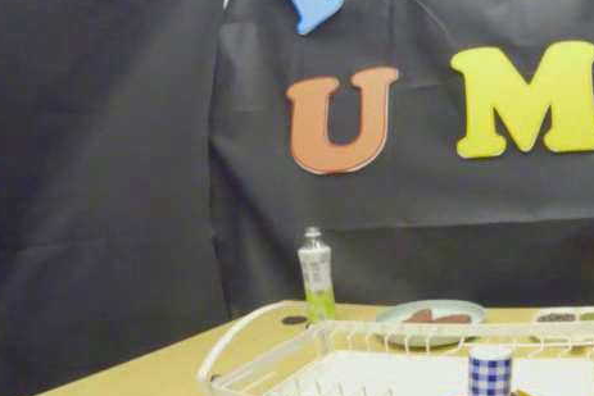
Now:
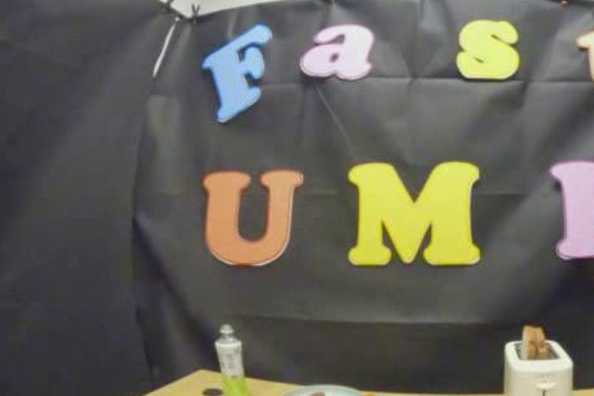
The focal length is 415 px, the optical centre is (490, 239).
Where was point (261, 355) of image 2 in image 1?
[357, 275]
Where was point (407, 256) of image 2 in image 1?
[525, 144]
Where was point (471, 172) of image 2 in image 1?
[589, 50]
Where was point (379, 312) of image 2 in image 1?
[495, 211]
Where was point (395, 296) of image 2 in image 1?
[514, 192]
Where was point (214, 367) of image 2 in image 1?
[300, 290]
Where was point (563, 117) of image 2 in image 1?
out of view
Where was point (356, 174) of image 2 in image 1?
[459, 61]
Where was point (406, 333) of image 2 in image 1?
[531, 236]
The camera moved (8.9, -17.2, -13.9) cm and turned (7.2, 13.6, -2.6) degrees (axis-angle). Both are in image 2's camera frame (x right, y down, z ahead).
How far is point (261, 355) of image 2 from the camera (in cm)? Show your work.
Same point in image 1: (357, 275)
Lens distortion: too large to triangulate
Estimated depth: about 96.4 cm
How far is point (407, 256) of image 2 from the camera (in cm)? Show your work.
Same point in image 1: (525, 144)
Lens distortion: too large to triangulate
Estimated depth: about 103.5 cm
